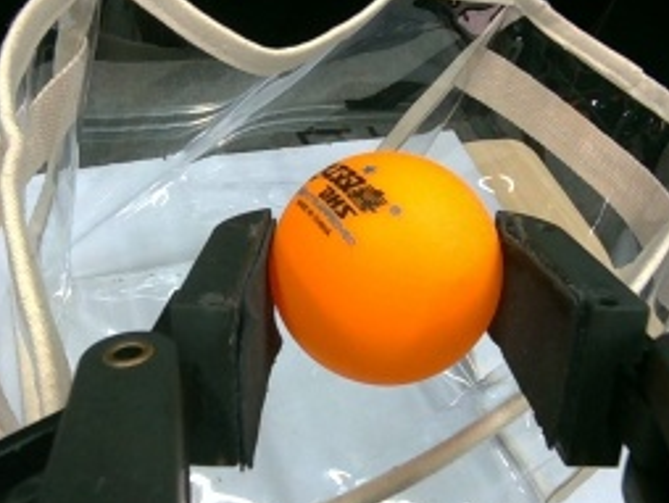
Tell me how wide the orange ball is.
3.2 cm
Along the viewing direction, how far away is the bag?
30.6 cm
Camera-to-orange ball range?
6.9 cm
